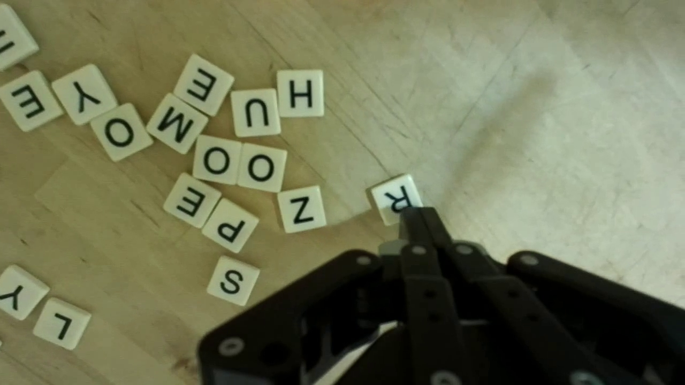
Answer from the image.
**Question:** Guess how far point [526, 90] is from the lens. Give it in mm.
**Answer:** 172 millimeters

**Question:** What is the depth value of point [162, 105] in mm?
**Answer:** 160 millimeters

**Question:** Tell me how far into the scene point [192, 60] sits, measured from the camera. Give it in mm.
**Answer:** 158 millimeters

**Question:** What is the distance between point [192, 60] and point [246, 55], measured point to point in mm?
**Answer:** 21 millimeters

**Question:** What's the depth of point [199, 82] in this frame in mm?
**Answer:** 160 millimeters

